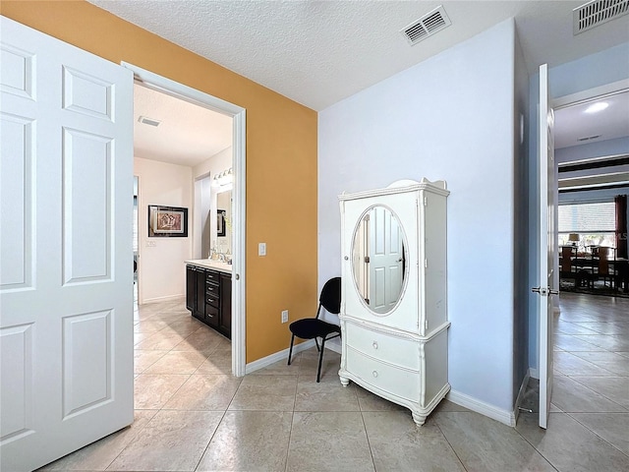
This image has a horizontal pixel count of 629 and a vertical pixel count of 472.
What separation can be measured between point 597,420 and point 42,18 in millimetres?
4091

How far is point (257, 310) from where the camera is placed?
8.30 feet

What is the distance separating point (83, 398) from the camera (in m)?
1.53

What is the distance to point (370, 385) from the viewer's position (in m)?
2.02

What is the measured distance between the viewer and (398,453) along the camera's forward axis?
1540 mm

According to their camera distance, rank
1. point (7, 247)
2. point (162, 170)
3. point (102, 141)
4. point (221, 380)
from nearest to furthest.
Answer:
point (7, 247) → point (102, 141) → point (221, 380) → point (162, 170)

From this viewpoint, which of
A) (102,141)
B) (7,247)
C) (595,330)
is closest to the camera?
(7,247)

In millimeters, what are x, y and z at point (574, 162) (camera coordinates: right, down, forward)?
(4096, -1154, 4363)

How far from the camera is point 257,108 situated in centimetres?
255

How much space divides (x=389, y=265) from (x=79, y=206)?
193cm

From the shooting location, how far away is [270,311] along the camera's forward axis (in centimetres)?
264

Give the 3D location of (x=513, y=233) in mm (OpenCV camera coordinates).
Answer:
(1305, -16, 1815)

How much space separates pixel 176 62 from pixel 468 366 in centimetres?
305

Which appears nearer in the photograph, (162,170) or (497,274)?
(497,274)

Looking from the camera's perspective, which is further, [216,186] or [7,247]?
[216,186]

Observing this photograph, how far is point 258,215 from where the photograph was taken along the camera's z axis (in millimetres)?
2553

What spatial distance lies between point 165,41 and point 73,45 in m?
0.59

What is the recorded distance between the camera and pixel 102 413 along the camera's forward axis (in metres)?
1.61

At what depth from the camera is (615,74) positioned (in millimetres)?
2037

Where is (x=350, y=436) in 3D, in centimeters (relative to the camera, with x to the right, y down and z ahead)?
(22, 121, 168)

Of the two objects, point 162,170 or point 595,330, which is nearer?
point 595,330

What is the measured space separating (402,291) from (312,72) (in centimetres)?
195

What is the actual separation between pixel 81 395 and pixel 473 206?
8.77 feet
